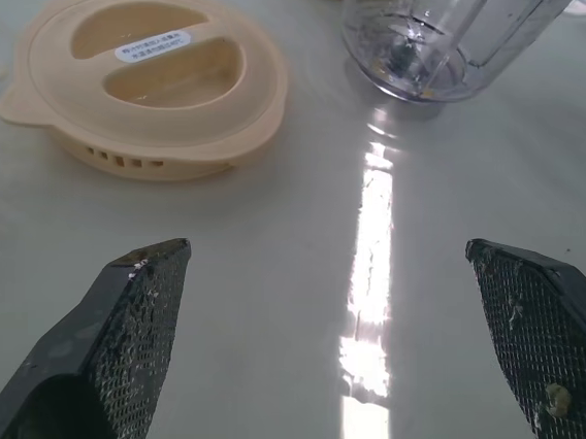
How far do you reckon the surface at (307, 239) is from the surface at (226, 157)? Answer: 2.0 inches
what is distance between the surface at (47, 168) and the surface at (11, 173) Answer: 0.5 inches
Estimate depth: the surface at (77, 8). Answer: 7.9 inches
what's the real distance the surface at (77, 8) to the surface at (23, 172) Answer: 3.6 inches
